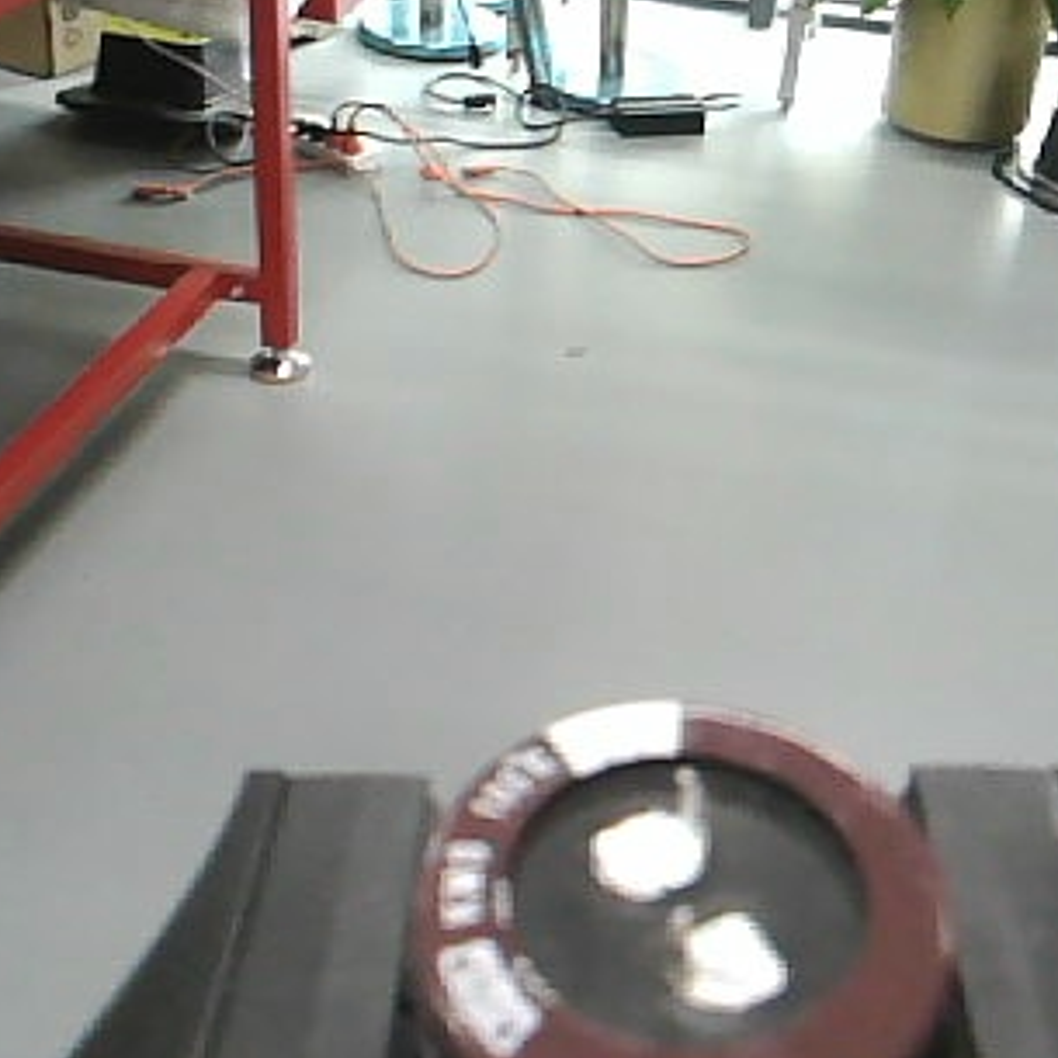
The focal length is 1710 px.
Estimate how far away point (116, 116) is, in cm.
292.2
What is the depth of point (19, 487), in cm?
183.4
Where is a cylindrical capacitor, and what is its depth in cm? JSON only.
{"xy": [685, 938], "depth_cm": 9.4}
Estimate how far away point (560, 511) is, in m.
2.074
